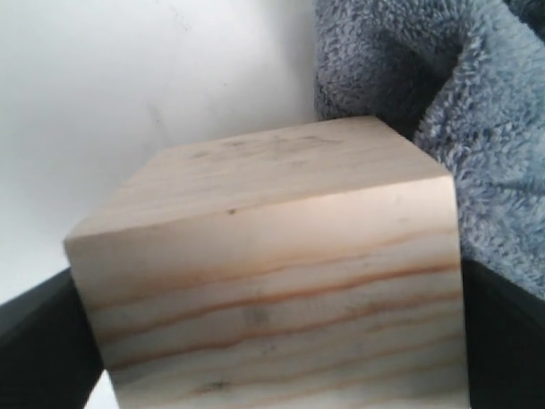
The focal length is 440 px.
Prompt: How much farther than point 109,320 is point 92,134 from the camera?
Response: 8.9 centimeters

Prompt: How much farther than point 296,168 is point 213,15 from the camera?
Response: 5.7 centimeters

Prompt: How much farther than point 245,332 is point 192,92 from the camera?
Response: 7.9 centimeters

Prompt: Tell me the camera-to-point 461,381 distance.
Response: 10.2 centimeters

